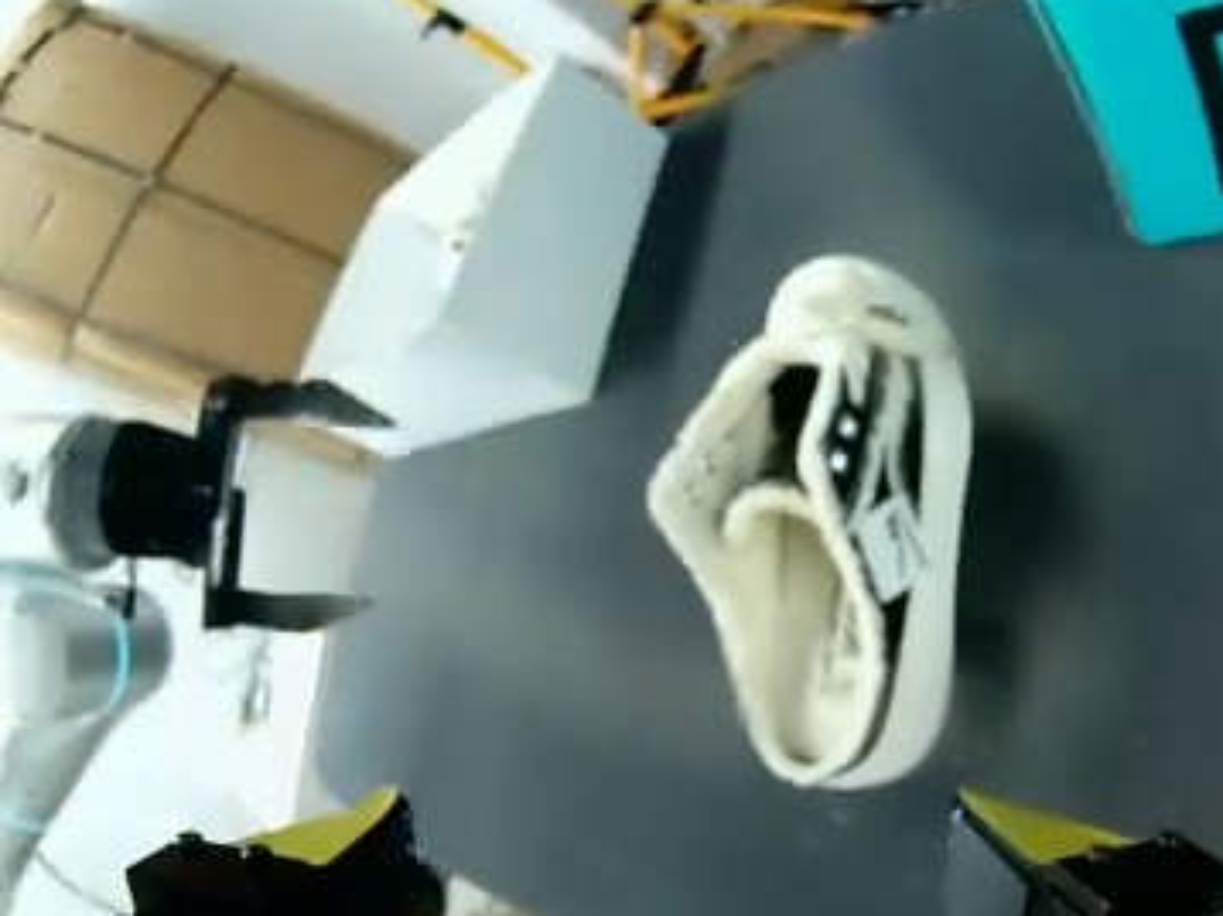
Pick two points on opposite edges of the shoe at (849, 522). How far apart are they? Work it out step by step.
Actual size: about 13.4 cm
Edges: (652, 506), (958, 532)
Apparent size = sqrt((958 - 652)^2 + (532 - 506)^2) = 307 px
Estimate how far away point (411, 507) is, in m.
0.709
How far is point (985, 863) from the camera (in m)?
0.092
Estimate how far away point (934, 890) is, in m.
0.268
